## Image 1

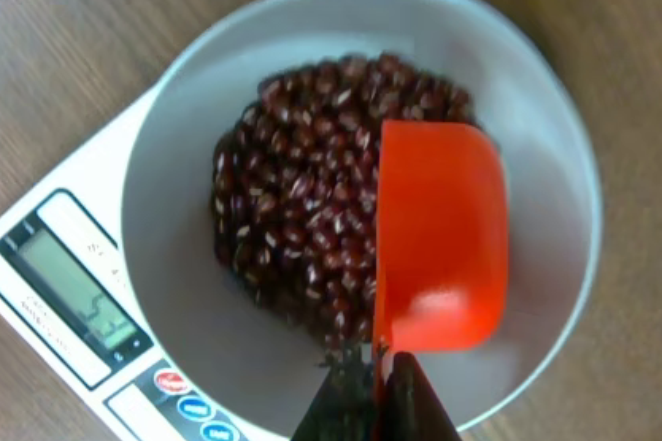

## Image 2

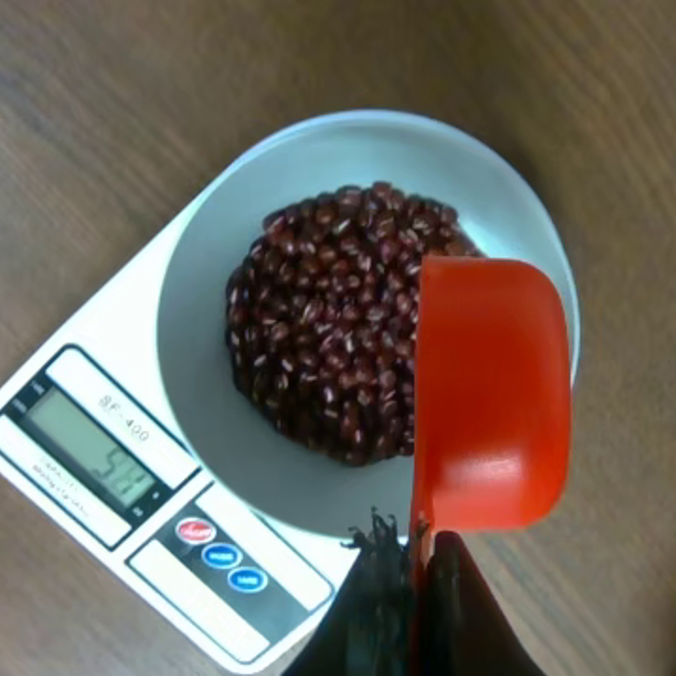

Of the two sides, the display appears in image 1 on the left.
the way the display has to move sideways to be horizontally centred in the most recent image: right.
